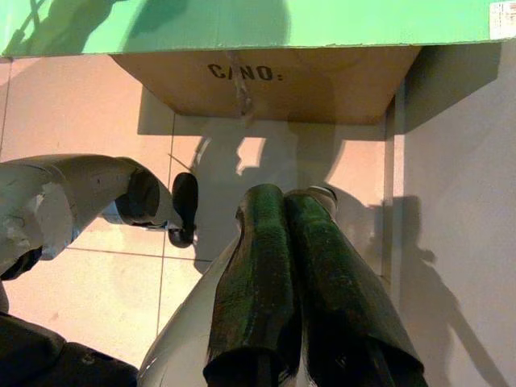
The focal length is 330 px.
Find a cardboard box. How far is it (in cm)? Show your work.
Location: (274, 85)
Edges: (148, 90), (399, 84)
Size in the image = √((399 - 148)² + (90 - 84)²) = 251 px
Real size ≈ 41.8 cm
Distance = focal length · real size / size in the image = 330 · 41.8 / 251 = 55.0 cm
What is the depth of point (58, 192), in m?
0.29
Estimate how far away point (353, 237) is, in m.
0.65
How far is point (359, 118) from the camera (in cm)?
61.8
